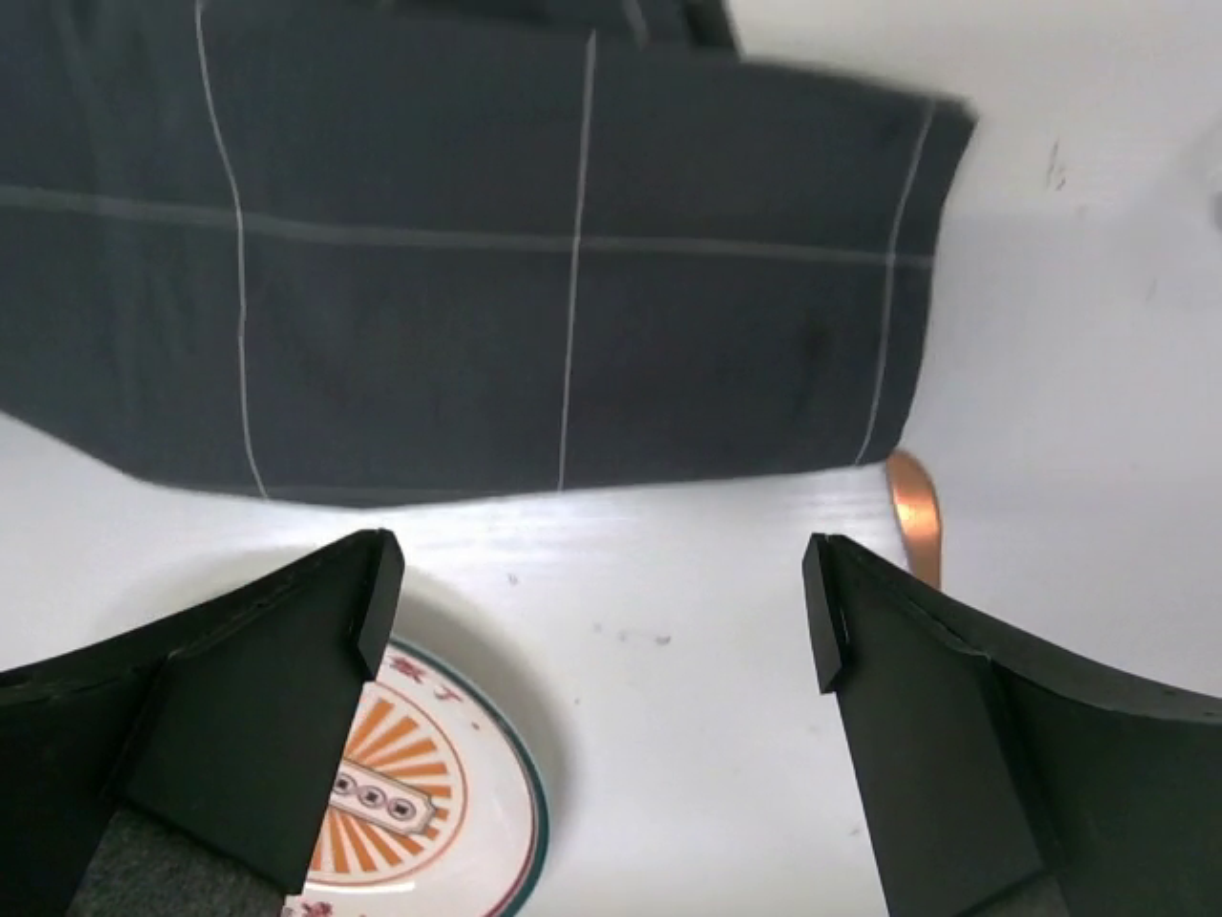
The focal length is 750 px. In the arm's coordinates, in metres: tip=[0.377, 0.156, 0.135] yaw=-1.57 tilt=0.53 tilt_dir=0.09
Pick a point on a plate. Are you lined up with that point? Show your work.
Plate: pixel (434, 822)
Spot straight below the gripper: (631, 396)
Offset right in the image ~ -0.089 m
Offset up in the image ~ -0.201 m
Image right, in the arm's axes = (cos(yaw), sin(yaw)) = (cos(-1.57), sin(-1.57)) = (0.001, -1.000)
Image up, in the arm's axes = (-sin(yaw), cos(yaw)) = (1.000, 0.001)
Move = offset right * image right + offset up * image up = -0.089 * (0.001, -1.000) + (-0.201) * (1.000, 0.001) = (-0.201, 0.089) m
New position = tip + move = (0.377, 0.156) + (-0.201, 0.089) = (0.176, 0.245) m
Distance to move = sqrt((-0.201)**2 + 0.089**2) = 0.220 m
Lined up (within 0.02 m)? 0.220 >= 0.02, so no
